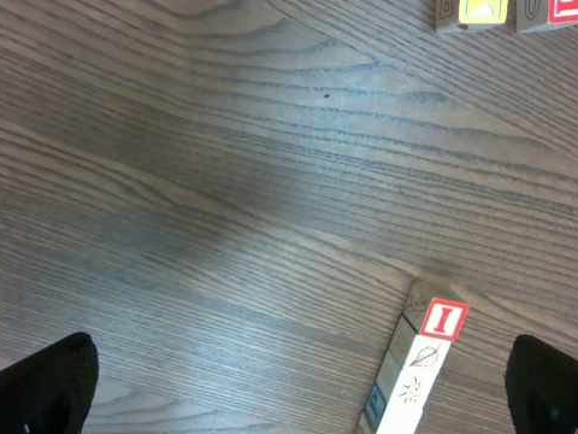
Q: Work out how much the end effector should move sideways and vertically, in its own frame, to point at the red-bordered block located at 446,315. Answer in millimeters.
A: It's 106 mm to the right and 111 mm down in the gripper's frame.
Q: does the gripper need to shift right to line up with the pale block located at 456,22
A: Yep.
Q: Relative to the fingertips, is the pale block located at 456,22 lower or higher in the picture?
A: In the picture, the pale block located at 456,22 appears higher than the fingertips.
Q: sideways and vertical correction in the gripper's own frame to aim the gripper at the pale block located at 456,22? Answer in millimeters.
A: To line the gripper up with the pale block located at 456,22 in its own frame, it should move 93 mm to the right and 75 mm up.
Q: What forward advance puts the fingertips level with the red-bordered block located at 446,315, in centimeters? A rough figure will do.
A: About 15 cm, forward only.
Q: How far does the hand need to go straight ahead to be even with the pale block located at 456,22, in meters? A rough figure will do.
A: Close to 0.18 m.
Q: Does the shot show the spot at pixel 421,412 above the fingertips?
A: Nope.
